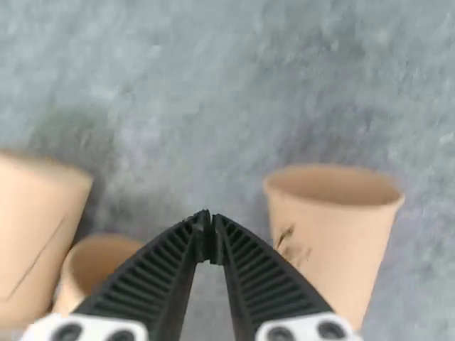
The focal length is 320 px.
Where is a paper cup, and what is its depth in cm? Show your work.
Pixel: (332, 212)
Edge pixels: (270, 217), (383, 256)
Span in the image = √((383 - 270)² + (256 - 217)²) = 120 px
Actual span ≈ 6.3 cm
Depth = focal length · actual span / span in the image = 320 · 6.3 / 120 = 16.8 cm
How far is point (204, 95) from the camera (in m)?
0.208
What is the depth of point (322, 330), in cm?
7.6
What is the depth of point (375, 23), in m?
0.207
